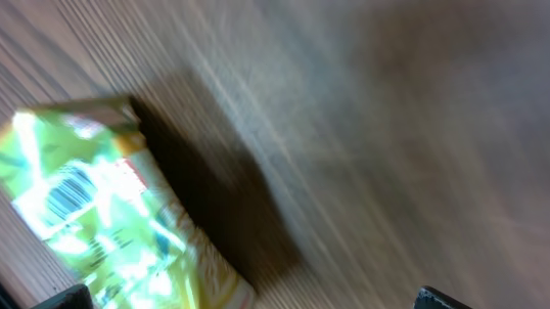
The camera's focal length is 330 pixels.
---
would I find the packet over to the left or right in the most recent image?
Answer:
left
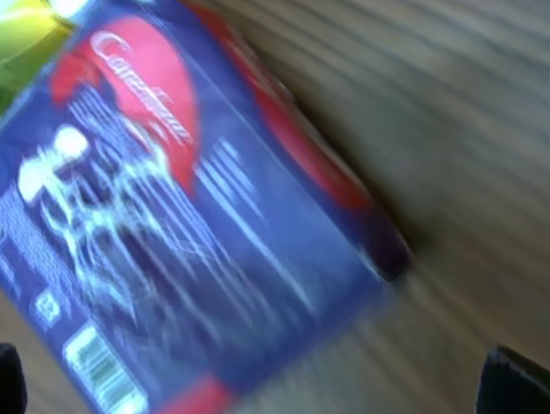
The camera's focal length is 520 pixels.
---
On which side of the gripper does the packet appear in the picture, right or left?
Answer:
left
